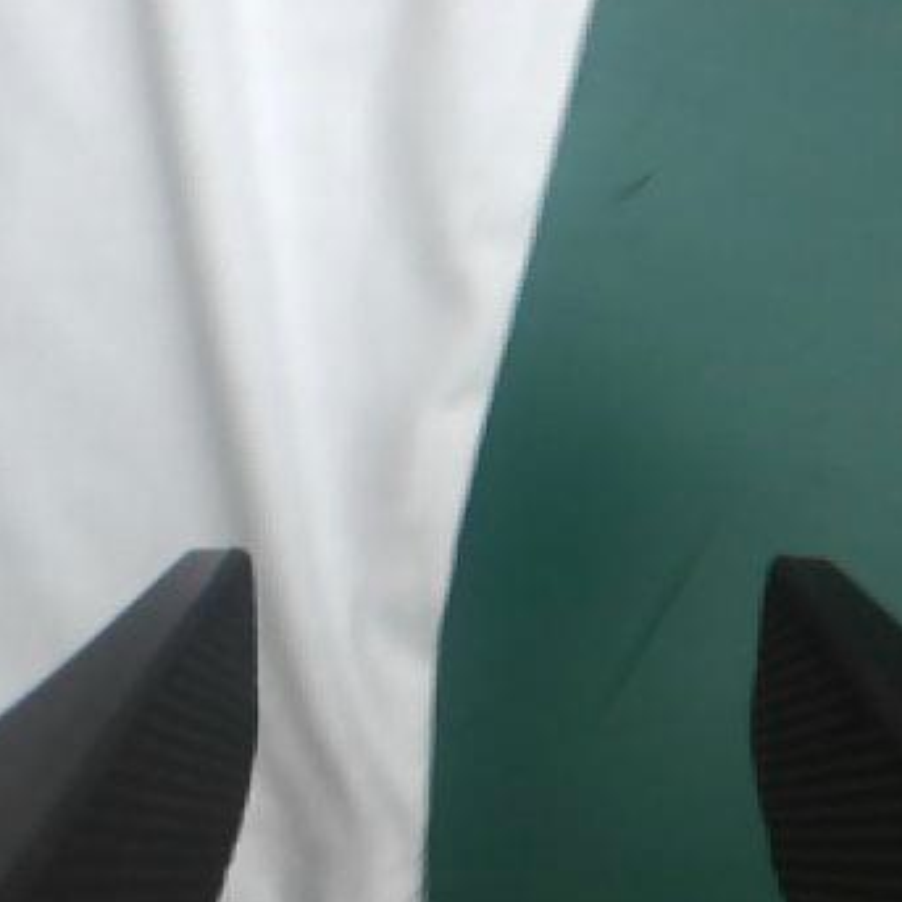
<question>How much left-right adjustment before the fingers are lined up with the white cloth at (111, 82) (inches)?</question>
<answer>Left: 2.9 in.</answer>
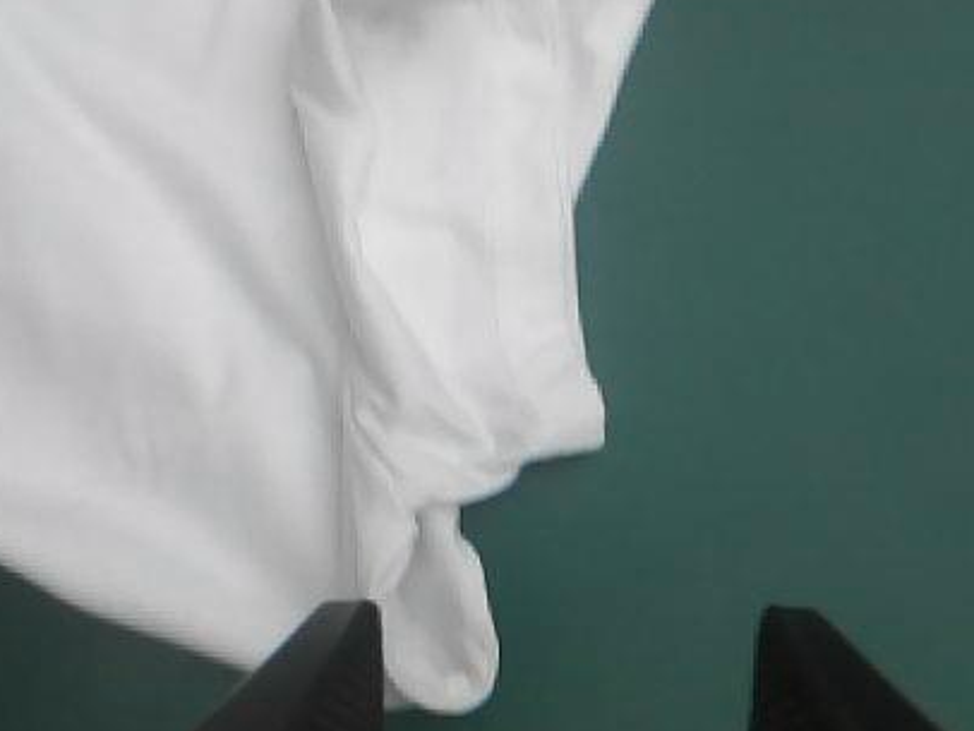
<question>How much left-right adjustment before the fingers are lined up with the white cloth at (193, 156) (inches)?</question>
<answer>Left: 4.1 in.</answer>
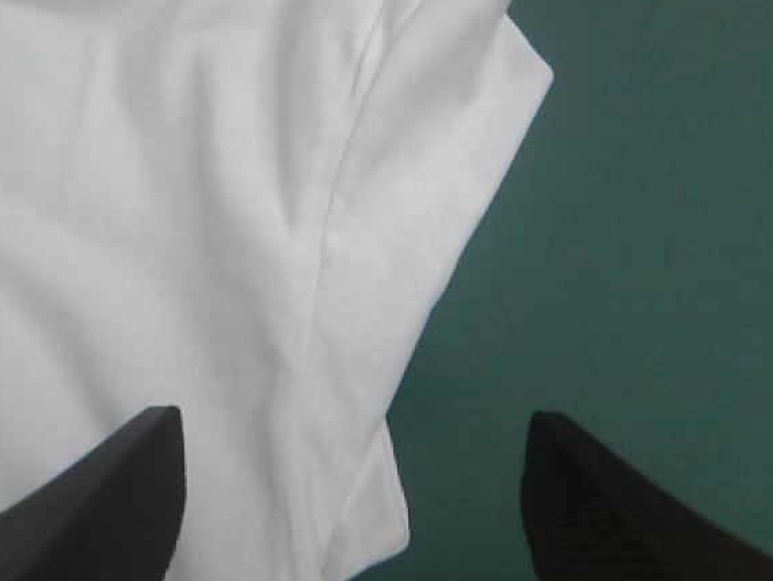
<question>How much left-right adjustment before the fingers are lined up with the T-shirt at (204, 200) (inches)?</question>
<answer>Left: 2.0 in.</answer>
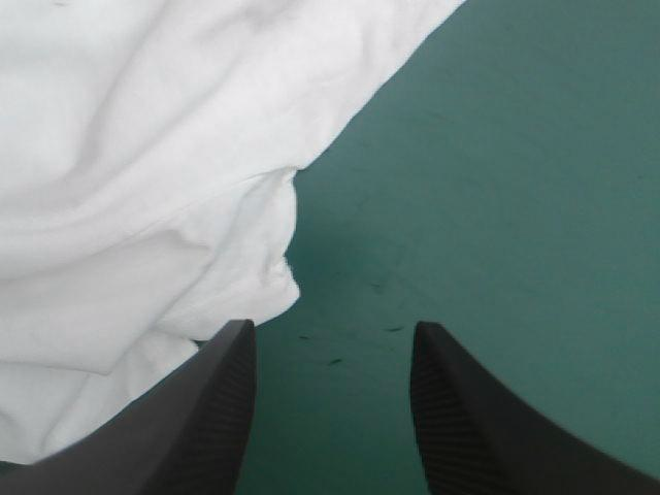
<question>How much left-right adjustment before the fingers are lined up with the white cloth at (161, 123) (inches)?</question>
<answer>Left: 2.8 in.</answer>
